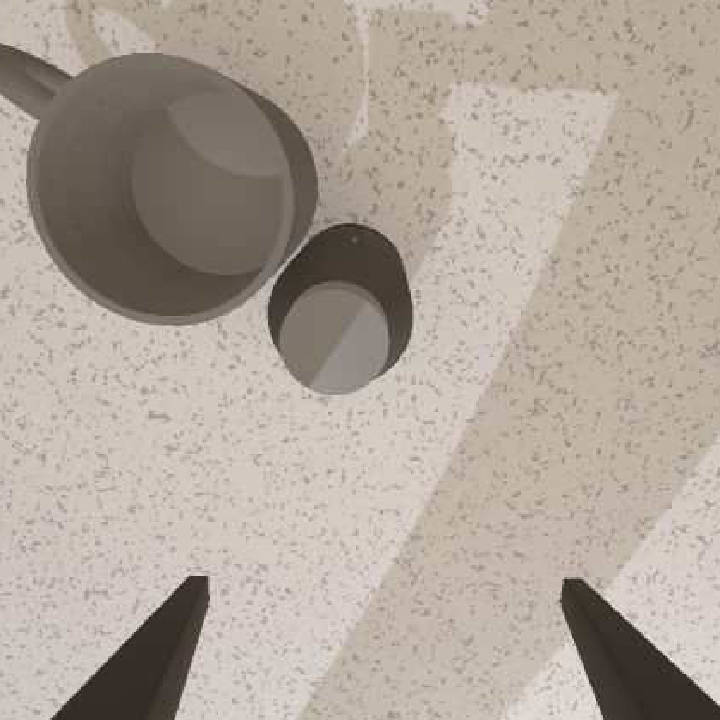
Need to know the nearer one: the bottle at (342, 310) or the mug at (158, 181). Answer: the bottle
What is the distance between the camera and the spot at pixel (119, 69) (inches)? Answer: 7.4 inches
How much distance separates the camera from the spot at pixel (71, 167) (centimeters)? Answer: 21.5 centimeters
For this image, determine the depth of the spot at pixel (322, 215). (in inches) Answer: 10.8 inches
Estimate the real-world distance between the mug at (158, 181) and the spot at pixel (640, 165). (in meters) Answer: 0.191 meters
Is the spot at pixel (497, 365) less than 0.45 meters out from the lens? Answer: yes
